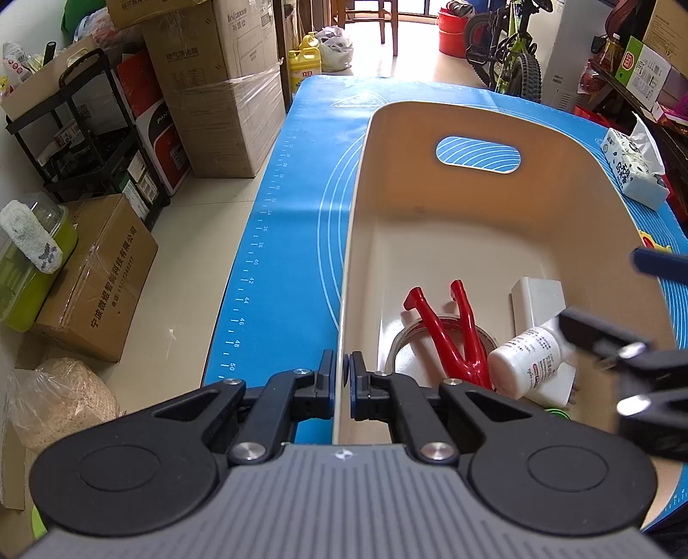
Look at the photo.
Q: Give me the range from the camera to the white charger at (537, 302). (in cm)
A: 22.4 centimeters
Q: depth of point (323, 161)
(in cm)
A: 35.3 centimeters
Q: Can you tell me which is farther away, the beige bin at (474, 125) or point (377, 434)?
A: the beige bin at (474, 125)
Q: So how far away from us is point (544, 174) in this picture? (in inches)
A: 9.6 inches
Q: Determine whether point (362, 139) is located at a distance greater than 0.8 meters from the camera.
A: no
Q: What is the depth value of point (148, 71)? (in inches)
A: 25.4 inches
